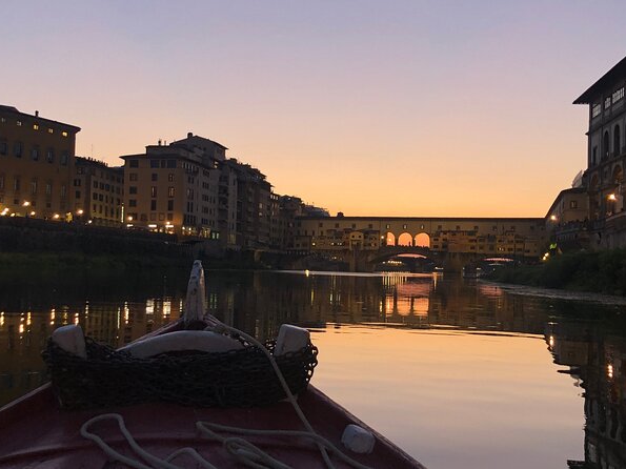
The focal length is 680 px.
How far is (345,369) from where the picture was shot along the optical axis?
11675 mm

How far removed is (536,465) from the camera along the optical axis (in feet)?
21.0

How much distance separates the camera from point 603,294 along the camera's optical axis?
4086 centimetres

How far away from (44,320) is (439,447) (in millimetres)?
13153

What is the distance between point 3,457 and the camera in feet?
12.2

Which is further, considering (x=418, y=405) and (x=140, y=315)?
(x=140, y=315)

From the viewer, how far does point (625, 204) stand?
65767mm

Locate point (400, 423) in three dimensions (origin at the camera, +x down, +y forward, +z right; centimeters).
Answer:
(222, 795, 102)

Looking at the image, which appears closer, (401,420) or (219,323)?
(219,323)

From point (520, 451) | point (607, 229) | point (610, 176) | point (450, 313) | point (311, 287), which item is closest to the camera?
point (520, 451)

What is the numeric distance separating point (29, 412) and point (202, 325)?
238cm

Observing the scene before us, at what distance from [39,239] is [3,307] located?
48580 millimetres

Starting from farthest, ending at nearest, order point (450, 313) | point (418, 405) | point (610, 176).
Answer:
point (610, 176), point (450, 313), point (418, 405)

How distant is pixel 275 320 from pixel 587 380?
35.5 feet

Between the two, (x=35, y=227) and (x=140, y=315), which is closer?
(x=140, y=315)

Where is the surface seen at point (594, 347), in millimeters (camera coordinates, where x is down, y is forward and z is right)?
(2515, 15084, 6269)

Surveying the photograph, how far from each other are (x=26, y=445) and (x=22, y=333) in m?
11.3

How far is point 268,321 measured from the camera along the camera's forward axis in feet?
64.2

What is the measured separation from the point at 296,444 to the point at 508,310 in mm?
25483

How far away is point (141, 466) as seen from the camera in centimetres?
328

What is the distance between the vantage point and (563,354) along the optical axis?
46.2 feet

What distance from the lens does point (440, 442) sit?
7182mm

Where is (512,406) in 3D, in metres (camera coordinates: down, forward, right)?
(2.31, 9.10, 2.68)
